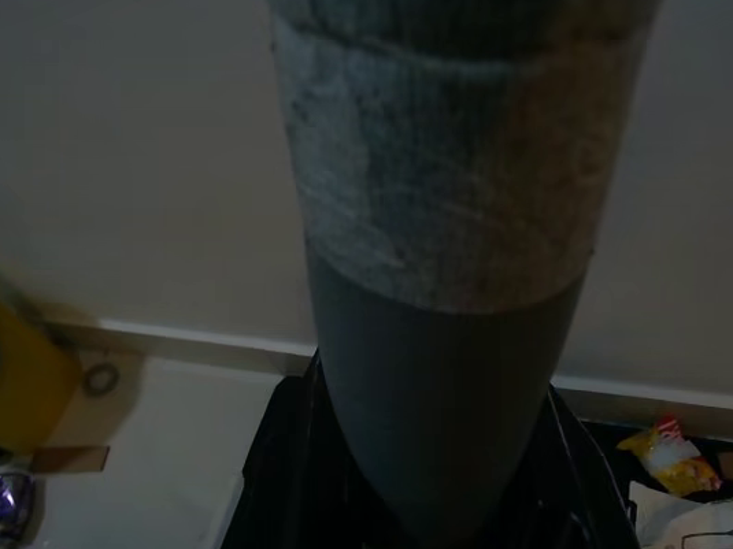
How far into the scene is the surface at [380, 166], counting from the camera, in m? Digits only.

0.050

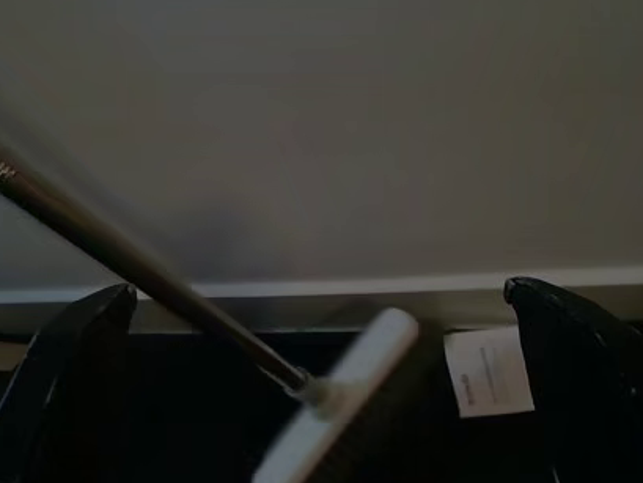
How far into the scene is the surface at [365, 32], counting from the camera, in m? Digits only.

0.435

